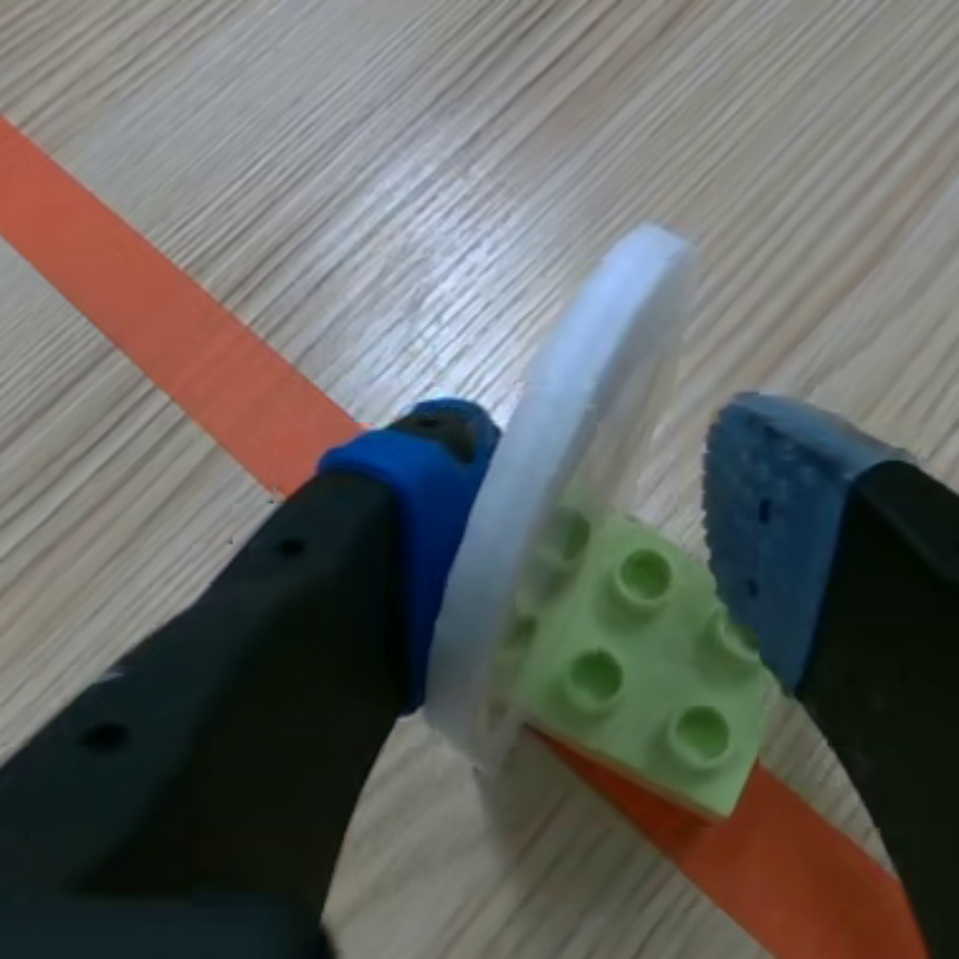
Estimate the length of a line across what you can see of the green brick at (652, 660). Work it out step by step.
Physical size ≈ 3.0 cm
Edges: (599, 757), (705, 564)
Apparent size = √((705 - 599)² + (757 - 564)²) = 220 px
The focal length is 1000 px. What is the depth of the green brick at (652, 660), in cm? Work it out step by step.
Distance = focal length × physical size / apparent size = 1000 × 3.0 / 220 = 13.6 cm
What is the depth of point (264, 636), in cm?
8.0
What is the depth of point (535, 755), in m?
0.15
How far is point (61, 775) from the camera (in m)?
0.07
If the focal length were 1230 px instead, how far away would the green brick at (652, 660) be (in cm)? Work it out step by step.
Distance = focal length × physical size / apparent size = 1230 × 3.0 / 220 = 16.8 cm
